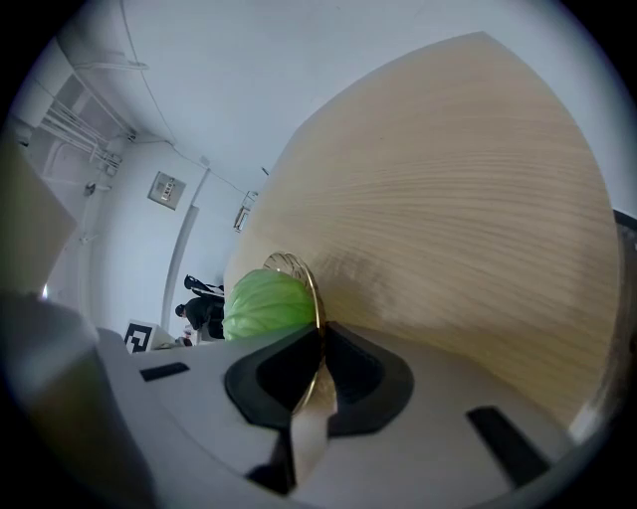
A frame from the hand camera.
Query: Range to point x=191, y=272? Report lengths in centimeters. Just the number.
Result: 213.9
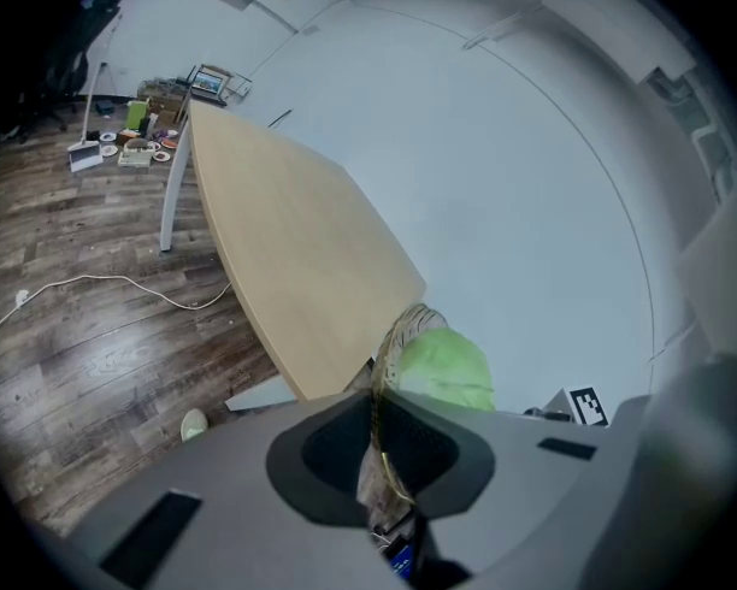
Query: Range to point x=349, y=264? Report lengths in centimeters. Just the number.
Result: 50.2
